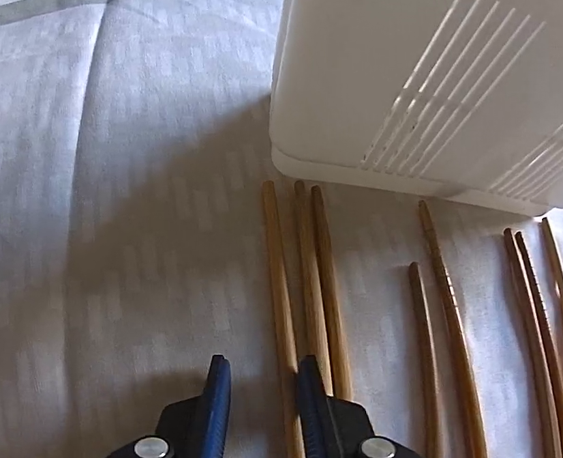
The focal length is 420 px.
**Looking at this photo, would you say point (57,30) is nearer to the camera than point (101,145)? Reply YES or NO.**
NO

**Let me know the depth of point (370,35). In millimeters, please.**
~89 mm

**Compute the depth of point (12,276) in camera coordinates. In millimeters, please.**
~128 mm

